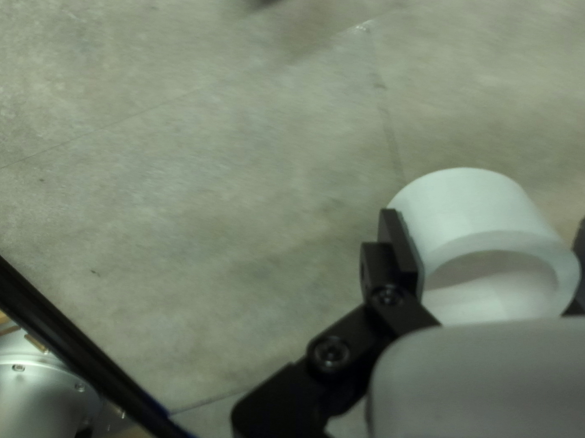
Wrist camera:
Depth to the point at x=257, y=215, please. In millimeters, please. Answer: ~338mm
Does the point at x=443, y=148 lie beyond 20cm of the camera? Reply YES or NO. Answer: YES
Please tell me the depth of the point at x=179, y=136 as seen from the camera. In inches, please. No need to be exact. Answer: ~12in
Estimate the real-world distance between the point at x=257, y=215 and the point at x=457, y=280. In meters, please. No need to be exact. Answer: ~0.19m
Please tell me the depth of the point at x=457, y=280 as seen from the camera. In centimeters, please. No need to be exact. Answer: ~18cm
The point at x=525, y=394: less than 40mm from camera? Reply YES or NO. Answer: NO
